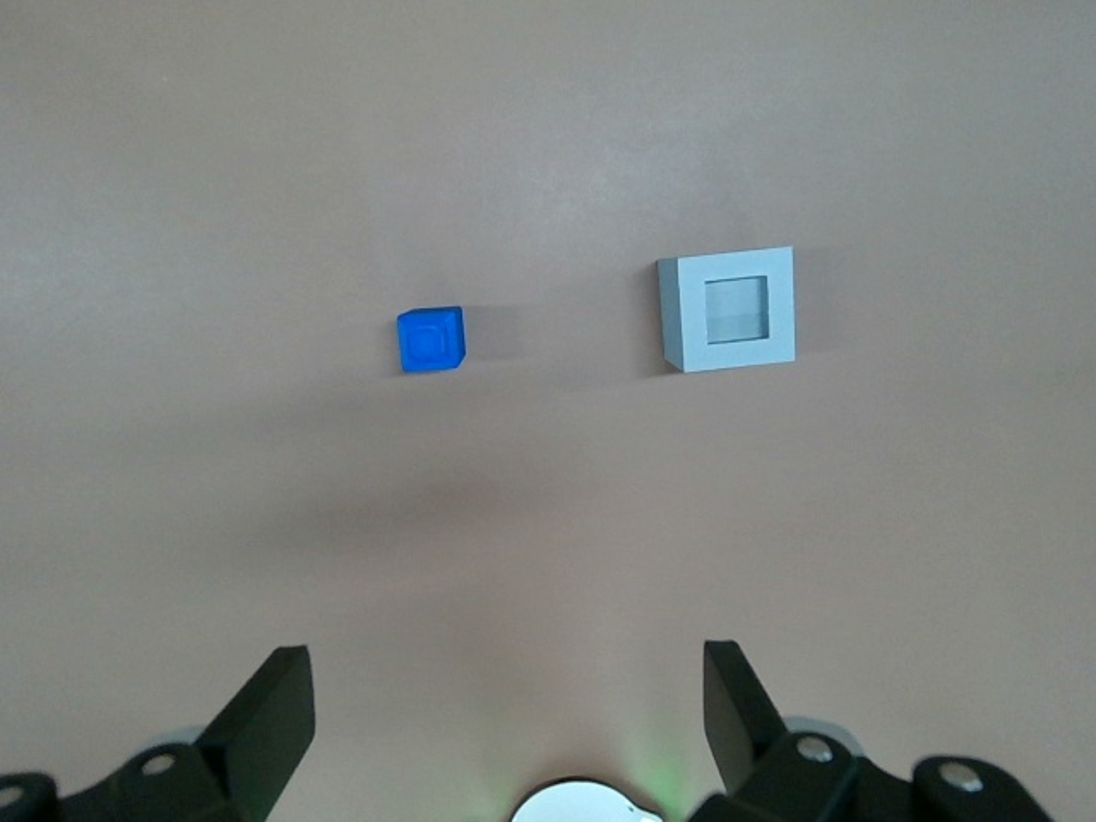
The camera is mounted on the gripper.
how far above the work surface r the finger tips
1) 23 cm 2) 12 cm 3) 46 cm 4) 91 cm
3)
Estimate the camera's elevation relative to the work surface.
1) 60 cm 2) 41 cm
1)
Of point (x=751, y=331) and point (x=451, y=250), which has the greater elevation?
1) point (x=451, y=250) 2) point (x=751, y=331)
2)
